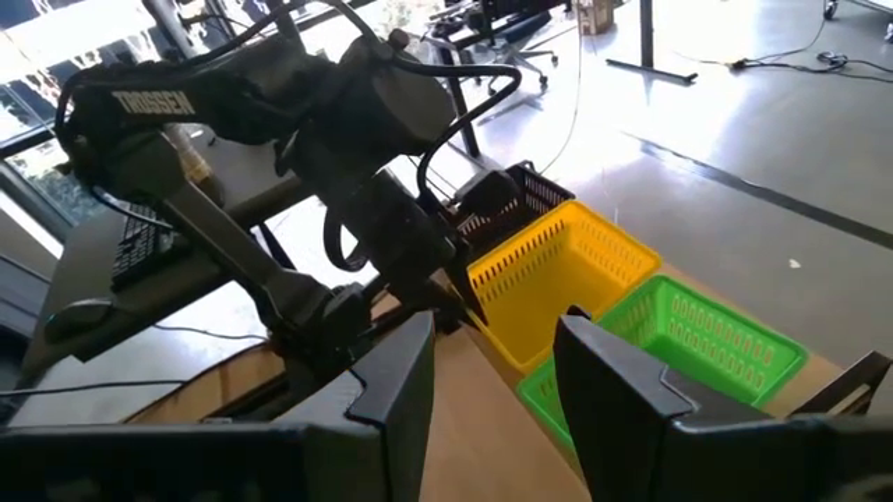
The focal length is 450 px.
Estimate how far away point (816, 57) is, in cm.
269.6
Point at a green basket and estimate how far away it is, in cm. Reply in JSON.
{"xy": [727, 350], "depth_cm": 33.0}
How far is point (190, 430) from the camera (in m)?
0.035
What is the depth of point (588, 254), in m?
0.473
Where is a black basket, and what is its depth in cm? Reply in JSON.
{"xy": [484, 230], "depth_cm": 59.7}
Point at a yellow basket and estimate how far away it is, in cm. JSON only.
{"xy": [572, 262], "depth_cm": 48.3}
